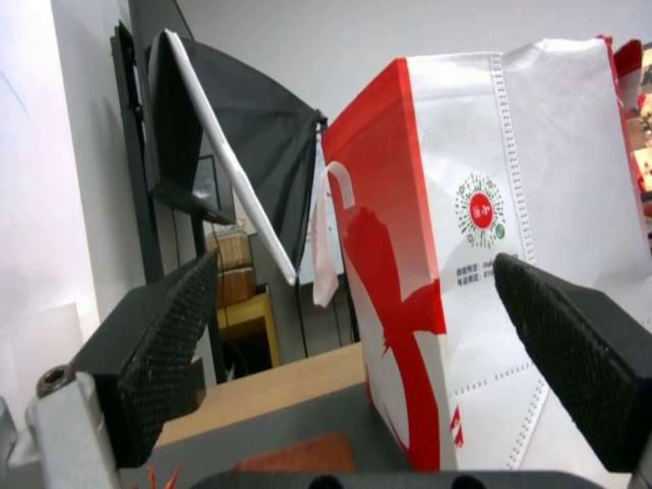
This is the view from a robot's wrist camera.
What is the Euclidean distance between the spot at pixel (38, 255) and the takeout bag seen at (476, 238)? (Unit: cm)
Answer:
Roughly 112.2 centimetres.
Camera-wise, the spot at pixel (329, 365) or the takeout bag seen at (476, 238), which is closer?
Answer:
The takeout bag seen at (476, 238).
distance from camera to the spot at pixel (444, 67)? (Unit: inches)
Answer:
Roughly 11.1 inches.
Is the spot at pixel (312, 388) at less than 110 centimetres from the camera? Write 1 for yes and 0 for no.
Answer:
1
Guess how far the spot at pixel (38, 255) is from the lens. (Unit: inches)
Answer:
Roughly 36.0 inches.
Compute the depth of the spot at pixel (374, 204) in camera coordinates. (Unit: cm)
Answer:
Roughly 33.6 centimetres.
